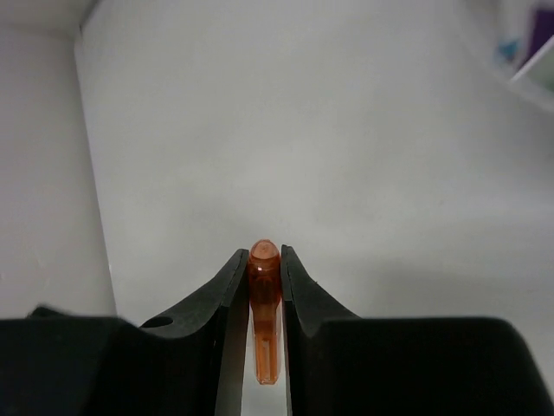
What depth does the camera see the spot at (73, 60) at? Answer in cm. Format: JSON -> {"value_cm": 70.7}
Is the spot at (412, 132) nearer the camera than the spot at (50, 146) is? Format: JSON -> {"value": true}
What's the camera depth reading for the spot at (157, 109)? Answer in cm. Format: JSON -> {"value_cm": 45.7}
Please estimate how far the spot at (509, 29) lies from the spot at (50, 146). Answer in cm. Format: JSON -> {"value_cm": 75.7}
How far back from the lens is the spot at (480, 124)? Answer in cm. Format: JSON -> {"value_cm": 19.2}
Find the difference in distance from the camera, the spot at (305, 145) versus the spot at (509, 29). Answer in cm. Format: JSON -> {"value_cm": 10.9}
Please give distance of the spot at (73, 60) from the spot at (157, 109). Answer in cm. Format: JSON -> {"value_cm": 40.7}
